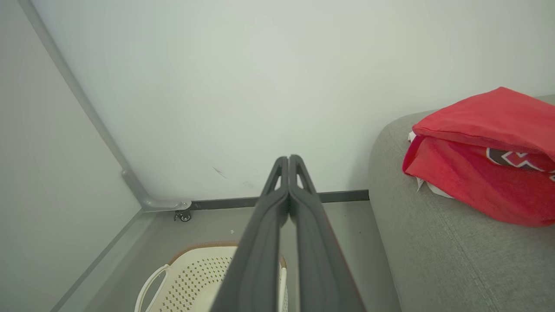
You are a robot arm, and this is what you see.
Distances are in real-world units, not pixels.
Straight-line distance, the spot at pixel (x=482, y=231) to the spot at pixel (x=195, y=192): 80.9 cm.
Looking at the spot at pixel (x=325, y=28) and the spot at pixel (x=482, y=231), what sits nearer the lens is the spot at pixel (x=482, y=231).
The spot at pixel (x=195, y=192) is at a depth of 82.6 cm.
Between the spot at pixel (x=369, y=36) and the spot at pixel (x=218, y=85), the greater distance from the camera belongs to the spot at pixel (x=218, y=85).
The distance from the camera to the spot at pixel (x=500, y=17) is 40.2 cm.
